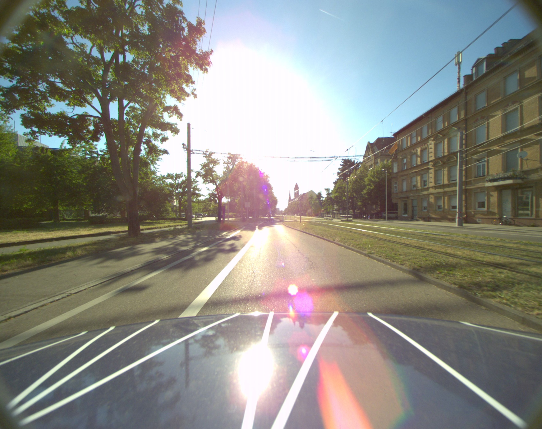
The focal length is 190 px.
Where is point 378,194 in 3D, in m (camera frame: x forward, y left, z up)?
(40.51, -22.62, 4.70)

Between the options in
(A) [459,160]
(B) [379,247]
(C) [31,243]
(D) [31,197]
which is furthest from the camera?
(D) [31,197]

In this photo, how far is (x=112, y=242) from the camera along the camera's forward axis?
32.9ft

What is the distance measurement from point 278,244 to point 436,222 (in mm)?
27882

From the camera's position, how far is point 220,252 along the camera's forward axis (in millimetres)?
8814

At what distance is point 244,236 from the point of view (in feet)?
47.6

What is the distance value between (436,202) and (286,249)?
28804 mm

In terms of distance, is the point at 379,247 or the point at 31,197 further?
the point at 31,197

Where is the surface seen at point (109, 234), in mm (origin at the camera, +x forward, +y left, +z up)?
(13477, 11527, -1236)

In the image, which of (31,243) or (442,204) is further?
(442,204)

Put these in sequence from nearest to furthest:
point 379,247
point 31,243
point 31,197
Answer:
point 379,247
point 31,243
point 31,197

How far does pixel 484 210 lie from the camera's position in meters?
20.5

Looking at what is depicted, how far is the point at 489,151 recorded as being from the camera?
20.0 m

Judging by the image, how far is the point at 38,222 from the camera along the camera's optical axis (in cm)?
1518

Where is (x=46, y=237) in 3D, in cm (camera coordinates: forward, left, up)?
(1092, 1295, -119)

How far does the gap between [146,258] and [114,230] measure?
10653 mm

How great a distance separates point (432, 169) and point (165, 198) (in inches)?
1521

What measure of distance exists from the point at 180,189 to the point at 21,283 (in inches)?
1259

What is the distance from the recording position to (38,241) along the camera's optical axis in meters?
9.64

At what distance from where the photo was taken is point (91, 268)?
613cm

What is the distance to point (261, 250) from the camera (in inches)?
343

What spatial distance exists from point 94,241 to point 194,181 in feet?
90.3

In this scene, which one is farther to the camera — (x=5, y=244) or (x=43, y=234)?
(x=43, y=234)
